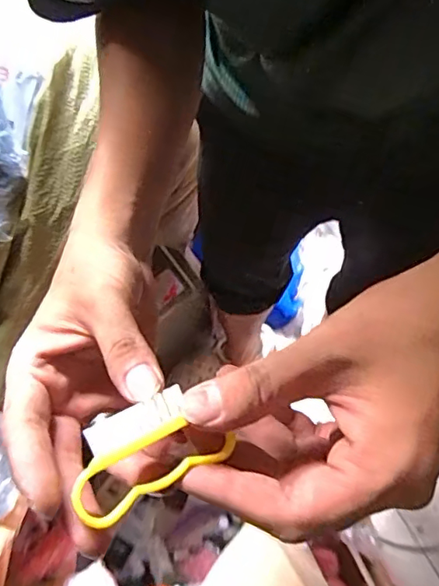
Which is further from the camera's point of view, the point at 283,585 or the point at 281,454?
the point at 283,585

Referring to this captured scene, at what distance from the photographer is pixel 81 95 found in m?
0.580

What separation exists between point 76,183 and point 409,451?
1.620ft

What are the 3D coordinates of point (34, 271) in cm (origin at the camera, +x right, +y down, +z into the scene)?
(-21.4, -2.6, 60.8)

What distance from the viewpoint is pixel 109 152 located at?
342mm

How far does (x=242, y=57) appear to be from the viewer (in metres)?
0.506

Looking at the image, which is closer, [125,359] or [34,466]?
[34,466]

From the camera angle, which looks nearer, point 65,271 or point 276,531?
point 276,531

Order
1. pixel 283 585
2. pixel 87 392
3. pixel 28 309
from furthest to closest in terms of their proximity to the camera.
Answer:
pixel 283 585
pixel 28 309
pixel 87 392

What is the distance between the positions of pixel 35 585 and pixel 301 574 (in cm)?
38.0

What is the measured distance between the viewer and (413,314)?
0.715 ft

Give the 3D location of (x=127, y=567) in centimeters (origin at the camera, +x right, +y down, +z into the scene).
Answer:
(-17.8, 51.7, 104.6)

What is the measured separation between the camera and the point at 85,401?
10.90 inches

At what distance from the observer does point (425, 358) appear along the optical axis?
0.211 m

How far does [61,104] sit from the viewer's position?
0.567 meters

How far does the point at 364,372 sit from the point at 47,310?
0.160 meters

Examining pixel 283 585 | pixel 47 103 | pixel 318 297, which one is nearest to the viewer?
pixel 47 103

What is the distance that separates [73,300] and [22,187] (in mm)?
347

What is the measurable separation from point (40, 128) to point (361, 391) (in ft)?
1.561

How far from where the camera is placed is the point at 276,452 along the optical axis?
24.7cm

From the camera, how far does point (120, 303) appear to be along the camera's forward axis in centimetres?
25.5

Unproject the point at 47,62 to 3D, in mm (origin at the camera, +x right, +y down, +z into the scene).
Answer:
(-185, -248, 555)

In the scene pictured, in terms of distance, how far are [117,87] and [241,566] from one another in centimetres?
68.5
